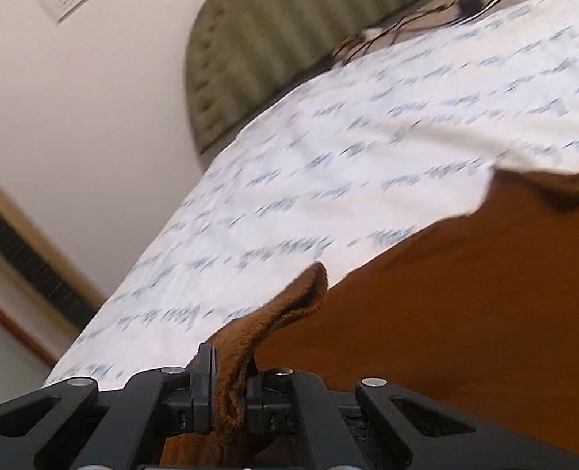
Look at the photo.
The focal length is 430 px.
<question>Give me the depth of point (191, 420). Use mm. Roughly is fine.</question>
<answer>About 90 millimetres.</answer>
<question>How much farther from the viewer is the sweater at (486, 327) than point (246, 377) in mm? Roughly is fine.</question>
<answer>About 114 millimetres.</answer>
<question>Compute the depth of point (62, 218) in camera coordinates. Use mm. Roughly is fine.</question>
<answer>About 1004 millimetres.</answer>
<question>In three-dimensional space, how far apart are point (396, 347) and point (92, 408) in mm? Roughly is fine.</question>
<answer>About 199 millimetres.</answer>
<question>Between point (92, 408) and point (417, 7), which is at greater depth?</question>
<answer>Point (417, 7).</answer>
